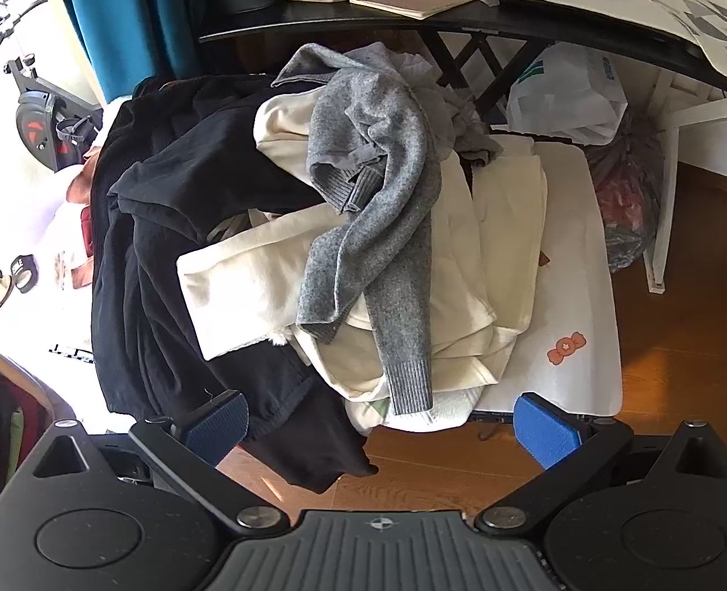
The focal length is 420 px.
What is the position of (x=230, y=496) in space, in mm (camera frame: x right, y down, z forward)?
(-24, 36, 67)

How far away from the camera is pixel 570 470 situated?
0.071 m

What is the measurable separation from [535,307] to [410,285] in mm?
196

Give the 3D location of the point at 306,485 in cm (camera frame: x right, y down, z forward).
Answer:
(-8.8, 28.7, 58.5)

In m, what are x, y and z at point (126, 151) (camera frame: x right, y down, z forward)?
(-0.375, -0.225, 0.559)

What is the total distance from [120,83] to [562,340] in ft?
3.098

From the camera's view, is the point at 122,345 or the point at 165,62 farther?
the point at 165,62

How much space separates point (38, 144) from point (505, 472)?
85.96 inches

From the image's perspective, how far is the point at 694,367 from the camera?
879 mm

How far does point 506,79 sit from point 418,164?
44.7 cm

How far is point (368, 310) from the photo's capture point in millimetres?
446

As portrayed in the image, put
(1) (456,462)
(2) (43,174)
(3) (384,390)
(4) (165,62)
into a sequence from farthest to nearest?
(2) (43,174)
(1) (456,462)
(4) (165,62)
(3) (384,390)

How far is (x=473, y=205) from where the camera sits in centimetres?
52.2

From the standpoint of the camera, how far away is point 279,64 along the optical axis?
3.335 feet

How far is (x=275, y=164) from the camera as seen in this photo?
0.459 m

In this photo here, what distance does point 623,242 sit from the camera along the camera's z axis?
0.947m

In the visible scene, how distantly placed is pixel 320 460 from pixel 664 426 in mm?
870

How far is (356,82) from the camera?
41.6 cm

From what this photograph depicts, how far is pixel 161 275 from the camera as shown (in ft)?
1.453

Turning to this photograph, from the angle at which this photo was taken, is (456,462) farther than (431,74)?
Yes

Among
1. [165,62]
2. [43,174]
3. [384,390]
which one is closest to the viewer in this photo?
[384,390]

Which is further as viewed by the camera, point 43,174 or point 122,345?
point 43,174

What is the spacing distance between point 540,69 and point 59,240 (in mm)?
1141
